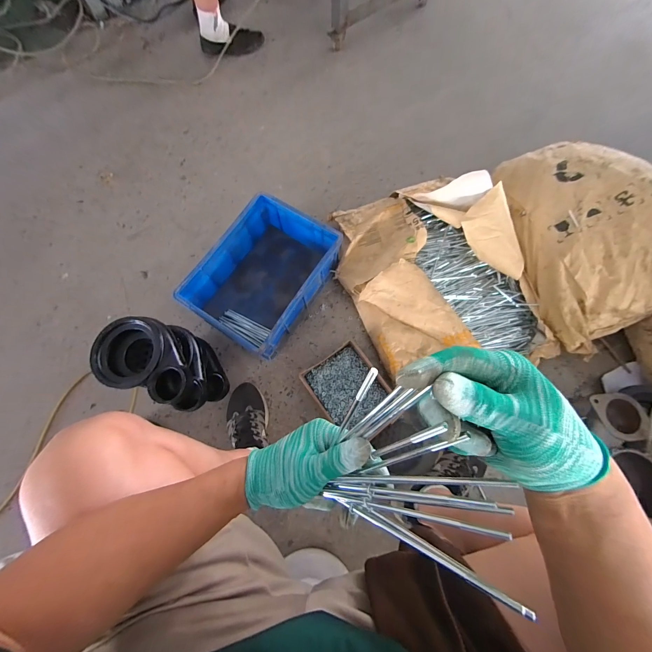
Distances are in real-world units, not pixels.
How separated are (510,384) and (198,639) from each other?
0.398 m

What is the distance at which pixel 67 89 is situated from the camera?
1.066m

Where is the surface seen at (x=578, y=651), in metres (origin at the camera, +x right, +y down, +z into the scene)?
(0.204, 0.262, 0.226)

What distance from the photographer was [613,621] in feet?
0.651

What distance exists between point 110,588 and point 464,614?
1.197ft

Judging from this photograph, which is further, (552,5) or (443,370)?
(552,5)

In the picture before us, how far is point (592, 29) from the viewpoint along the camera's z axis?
113.1cm

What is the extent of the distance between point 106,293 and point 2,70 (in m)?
1.015

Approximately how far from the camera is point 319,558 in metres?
0.676

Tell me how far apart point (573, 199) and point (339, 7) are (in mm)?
1082

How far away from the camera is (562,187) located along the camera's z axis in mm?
723

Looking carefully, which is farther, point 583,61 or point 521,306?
point 583,61

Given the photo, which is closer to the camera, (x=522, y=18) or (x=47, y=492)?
(x=47, y=492)

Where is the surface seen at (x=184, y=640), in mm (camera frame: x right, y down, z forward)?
(-144, 320, 285)

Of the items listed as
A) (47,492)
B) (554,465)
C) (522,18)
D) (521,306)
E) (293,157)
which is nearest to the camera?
(554,465)

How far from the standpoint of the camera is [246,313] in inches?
34.11

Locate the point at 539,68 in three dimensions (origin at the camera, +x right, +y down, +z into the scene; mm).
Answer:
(818, -985, 1073)

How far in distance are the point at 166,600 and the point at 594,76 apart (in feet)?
6.126

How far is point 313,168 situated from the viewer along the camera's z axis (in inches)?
39.55

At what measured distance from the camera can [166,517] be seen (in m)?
0.253

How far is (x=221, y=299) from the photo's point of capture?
88.1 cm

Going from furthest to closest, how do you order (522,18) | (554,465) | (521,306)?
(522,18), (521,306), (554,465)

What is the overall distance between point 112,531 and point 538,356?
904mm
